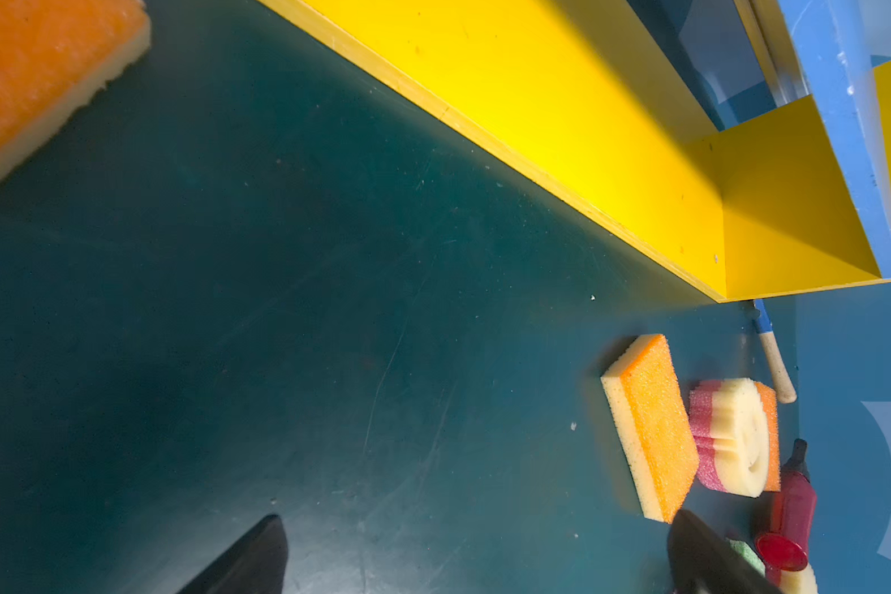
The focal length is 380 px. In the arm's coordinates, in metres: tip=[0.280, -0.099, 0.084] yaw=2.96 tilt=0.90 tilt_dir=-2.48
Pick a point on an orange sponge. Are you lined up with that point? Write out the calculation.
Orange sponge: at (641, 386)
Spot straight below the gripper: (347, 476)
Offset right in the picture ≈ 0.204 m
Offset up in the picture ≈ 0.029 m
Picture right, in the arm's axes = (cos(yaw), sin(yaw)) = (cos(2.96), sin(2.96)) = (-0.984, 0.181)
Picture up, in the arm's axes = (-sin(yaw), cos(yaw)) = (-0.181, -0.984)
Move = offset right · picture right + offset up · picture up = 0.204 · (-0.984, 0.181) + 0.029 · (-0.181, -0.984) = (-0.206, 0.008) m
New position = tip + move = (0.280, -0.099) + (-0.206, 0.008) = (0.074, -0.091) m
Length of the move = √((-0.206)² + 0.008²) = 0.206 m
Lined up (within 0.02 m)? 0.206 ≥ 0.02, so no
